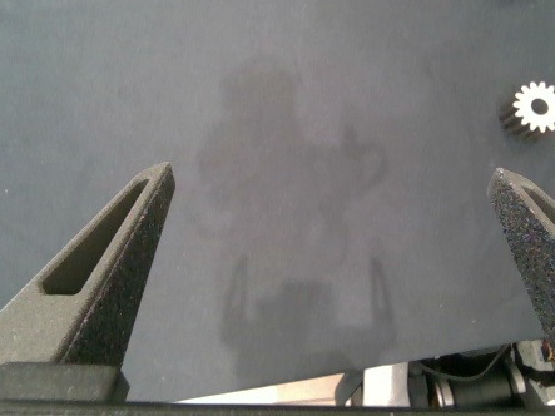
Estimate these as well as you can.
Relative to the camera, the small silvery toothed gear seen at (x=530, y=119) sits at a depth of 322 mm.
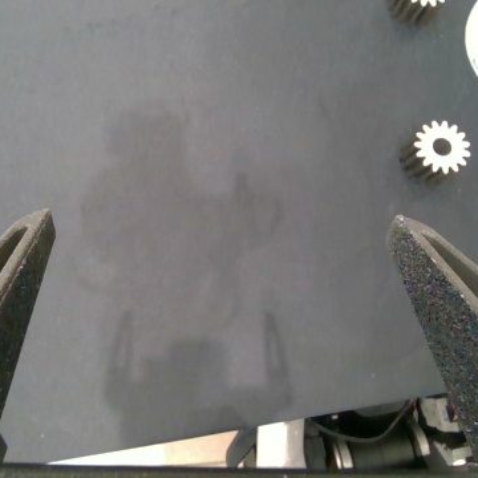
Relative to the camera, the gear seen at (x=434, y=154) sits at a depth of 323 mm.
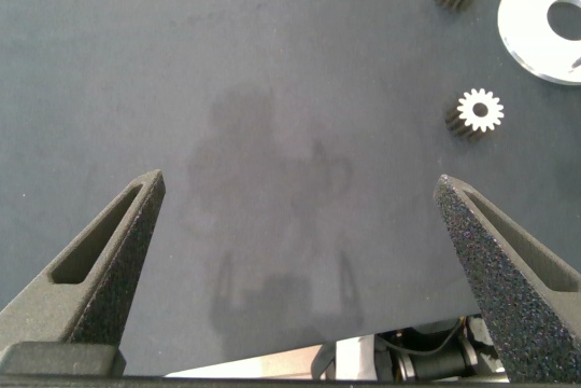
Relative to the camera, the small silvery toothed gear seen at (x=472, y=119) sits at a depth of 318 mm.
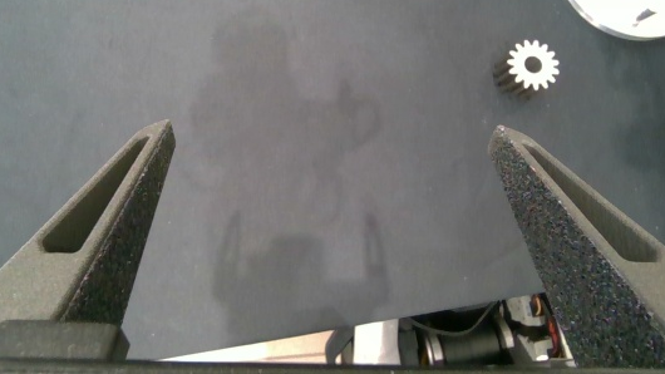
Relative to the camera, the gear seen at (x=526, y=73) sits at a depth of 328 mm.
